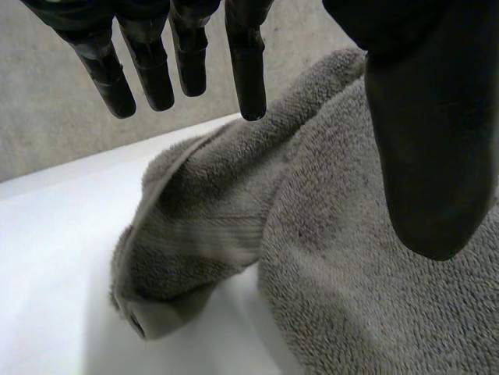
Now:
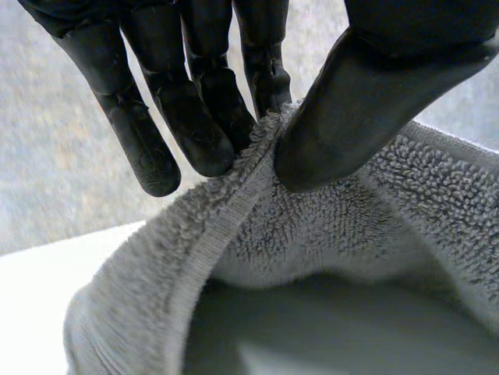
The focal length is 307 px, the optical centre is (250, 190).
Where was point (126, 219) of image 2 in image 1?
[146, 134]
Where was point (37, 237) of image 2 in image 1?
[72, 152]
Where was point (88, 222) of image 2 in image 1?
[113, 137]
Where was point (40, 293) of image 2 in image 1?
[95, 188]
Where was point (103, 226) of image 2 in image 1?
[126, 140]
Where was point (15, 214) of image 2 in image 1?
[50, 132]
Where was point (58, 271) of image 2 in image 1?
[102, 174]
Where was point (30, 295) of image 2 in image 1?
[87, 190]
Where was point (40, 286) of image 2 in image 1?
[93, 184]
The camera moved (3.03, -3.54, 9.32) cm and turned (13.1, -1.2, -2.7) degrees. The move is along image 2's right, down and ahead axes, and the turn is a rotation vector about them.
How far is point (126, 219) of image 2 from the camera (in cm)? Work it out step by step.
Same point in image 1: (146, 134)
Lens distortion: small
Corrected for the turn = (146, 134) rotated by (-13.1, 1.2, 2.7) degrees = (156, 200)
Disparity in x = 156 − 126 = 30 px
Pixels from centre = 156 − 250 = -94 px
Depth = (focal length × move right − pixels from centre × move ahead) ÷ disparity = (307 × 3.03 − (-94) × 9.32) ÷ 30 = (930.21 − (-876.08)) ÷ 30 = 1806.29 ÷ 30 = 60.2 cm
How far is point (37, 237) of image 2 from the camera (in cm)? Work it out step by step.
Same point in image 1: (72, 152)
Lens distortion: small
Corrected for the turn = (72, 152) rotated by (-13.1, 1.2, 2.7) degrees = (82, 214)
Disparity in x = 82 − 37 = 45 px
Pixels from centre = 82 − 250 = -168 px
Depth = (focal length × move right − pixels from centre × move ahead) ÷ disparity = (307 × 3.03 − (-168) × 9.32) ÷ 45 = (930.21 − (-1565.76)) ÷ 45 = 2495.97 ÷ 45 = 55.5 cm
